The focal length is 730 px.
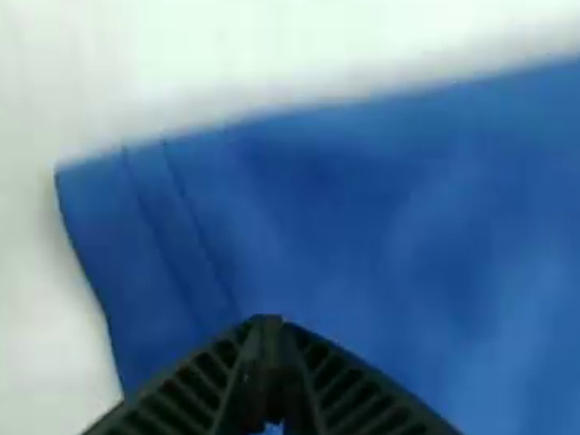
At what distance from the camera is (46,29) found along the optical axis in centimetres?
13.0

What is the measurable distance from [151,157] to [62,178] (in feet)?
0.059

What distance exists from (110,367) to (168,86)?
0.196 feet

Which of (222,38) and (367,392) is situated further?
(222,38)

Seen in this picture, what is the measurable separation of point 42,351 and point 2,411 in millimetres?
18

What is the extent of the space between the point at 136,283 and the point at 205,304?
14 mm

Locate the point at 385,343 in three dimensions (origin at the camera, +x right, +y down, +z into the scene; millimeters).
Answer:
(19, 25, 143)

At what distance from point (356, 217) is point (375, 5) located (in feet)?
0.125

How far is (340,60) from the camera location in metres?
0.130

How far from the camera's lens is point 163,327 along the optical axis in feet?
0.468

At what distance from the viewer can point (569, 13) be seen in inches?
4.97

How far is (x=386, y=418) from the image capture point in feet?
0.325

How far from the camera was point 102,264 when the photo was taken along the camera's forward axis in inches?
5.52

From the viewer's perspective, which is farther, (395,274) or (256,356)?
(395,274)

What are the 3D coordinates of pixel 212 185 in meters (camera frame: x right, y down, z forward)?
(-0.014, -0.006, 0.133)

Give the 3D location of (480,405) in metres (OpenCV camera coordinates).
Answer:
(0.039, 0.038, 0.146)

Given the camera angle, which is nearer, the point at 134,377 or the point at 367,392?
the point at 367,392

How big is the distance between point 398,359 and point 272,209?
0.130 ft

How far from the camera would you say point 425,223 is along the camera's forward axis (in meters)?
0.138

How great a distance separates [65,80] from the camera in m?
0.133

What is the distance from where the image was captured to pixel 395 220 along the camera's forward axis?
0.138 m
